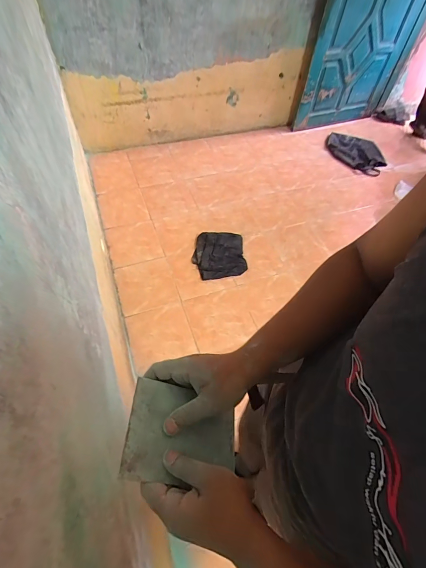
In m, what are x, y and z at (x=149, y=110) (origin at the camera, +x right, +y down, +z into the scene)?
(-0.437, -1.184, 2.143)

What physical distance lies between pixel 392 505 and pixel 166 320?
4.285 feet

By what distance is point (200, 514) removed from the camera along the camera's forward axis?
0.295 metres

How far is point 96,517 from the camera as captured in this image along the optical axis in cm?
37.9

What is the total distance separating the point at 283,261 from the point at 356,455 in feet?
4.932

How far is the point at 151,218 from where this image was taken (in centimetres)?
184.2

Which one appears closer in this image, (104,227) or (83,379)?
(83,379)

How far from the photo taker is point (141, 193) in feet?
6.644

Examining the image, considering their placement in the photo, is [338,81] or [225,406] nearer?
[225,406]

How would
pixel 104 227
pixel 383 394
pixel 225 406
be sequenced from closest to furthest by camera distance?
pixel 383 394 < pixel 225 406 < pixel 104 227

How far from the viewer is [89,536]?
0.346 metres

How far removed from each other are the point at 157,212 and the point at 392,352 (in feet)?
5.890

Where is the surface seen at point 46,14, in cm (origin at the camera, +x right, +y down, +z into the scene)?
(-90.4, -145.7, 170.8)

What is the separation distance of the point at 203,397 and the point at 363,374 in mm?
167

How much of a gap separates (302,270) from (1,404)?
158.4cm

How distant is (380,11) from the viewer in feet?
5.575

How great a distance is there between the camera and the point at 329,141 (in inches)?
93.77

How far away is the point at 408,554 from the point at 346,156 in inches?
94.54

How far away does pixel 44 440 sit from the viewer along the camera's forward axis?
11.47 inches

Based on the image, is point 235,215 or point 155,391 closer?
point 155,391

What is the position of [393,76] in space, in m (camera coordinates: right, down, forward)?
(1.281, -1.468, 2.215)

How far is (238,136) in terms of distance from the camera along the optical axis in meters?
2.408

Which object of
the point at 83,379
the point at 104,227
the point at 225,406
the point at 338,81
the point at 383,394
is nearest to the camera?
the point at 383,394
